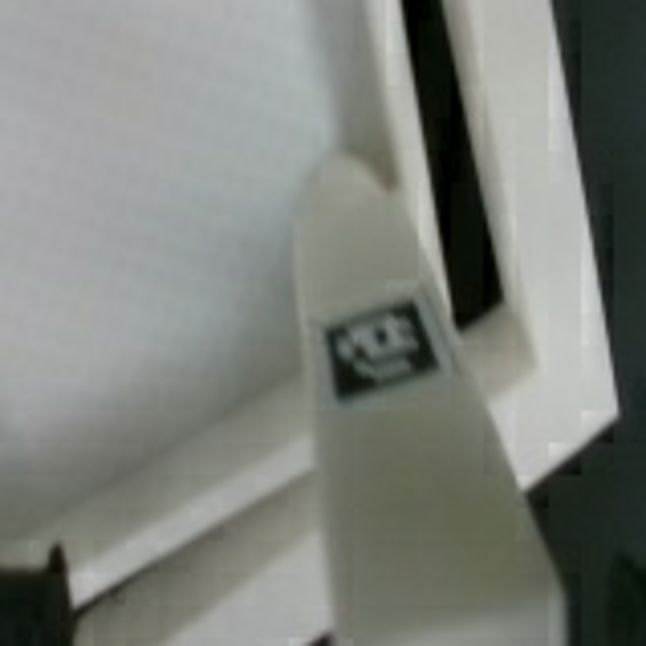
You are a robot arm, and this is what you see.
depth of the surface at <270, 318>
Measure in cm. -> 21.0
Say how much deeper the surface at <83, 489> sits than the surface at <440, 343>. Measure in cm. -> 8.7
the depth at the surface at <367, 62> in cm? -> 19.4
How far off is the surface at <513, 436> from whoever took this picture in cm? -> 19.5
Give the depth of the surface at <132, 99> relative to the camera. Measure in cm. -> 19.1
Quick one: depth of the surface at <213, 611> in cm? -> 20.0
What's the distance between the surface at <270, 318> and the surface at <83, 489> in cm? -> 7.3
